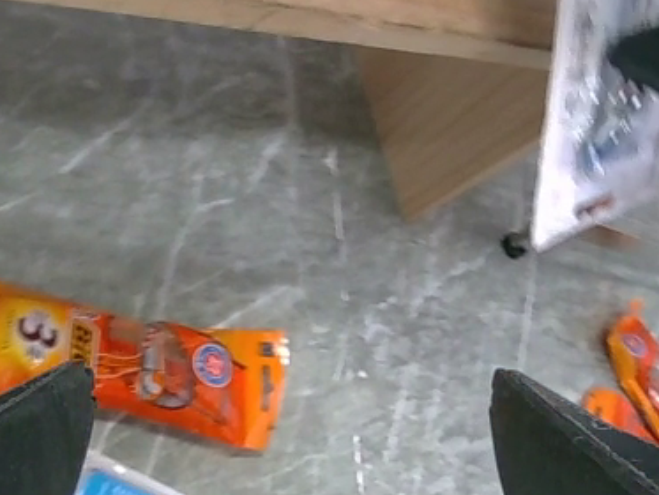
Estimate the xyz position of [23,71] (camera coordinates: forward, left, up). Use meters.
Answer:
(0.415, 0.182, 0.104)

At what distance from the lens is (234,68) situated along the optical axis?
505mm

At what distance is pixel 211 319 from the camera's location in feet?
1.390

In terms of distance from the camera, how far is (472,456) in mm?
496

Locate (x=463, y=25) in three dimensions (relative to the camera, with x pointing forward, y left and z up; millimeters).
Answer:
(297, -56, 92)

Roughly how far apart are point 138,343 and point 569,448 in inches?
11.54

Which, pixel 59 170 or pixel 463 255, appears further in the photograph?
pixel 463 255

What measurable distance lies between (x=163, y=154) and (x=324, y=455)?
0.714 feet

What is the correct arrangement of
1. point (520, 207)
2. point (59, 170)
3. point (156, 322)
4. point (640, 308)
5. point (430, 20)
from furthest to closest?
point (640, 308) > point (520, 207) > point (59, 170) > point (156, 322) > point (430, 20)

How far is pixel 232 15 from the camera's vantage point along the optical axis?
239 mm

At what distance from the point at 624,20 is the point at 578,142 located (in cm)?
5.1

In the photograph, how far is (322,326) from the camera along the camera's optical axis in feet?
1.530

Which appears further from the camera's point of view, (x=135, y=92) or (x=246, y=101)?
(x=246, y=101)

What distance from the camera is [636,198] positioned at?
1.123 ft

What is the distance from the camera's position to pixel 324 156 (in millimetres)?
522

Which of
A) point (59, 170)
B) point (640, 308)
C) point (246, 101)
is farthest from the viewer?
point (640, 308)

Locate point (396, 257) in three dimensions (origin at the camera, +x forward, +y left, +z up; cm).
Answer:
(52.5, -5.0, -0.8)

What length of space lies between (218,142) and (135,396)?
7.70 inches

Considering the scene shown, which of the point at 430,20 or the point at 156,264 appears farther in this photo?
the point at 156,264

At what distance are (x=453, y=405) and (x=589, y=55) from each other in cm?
29.6

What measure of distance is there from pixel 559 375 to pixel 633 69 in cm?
35.6

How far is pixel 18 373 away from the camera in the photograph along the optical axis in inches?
12.59

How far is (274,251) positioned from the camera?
46.7 cm
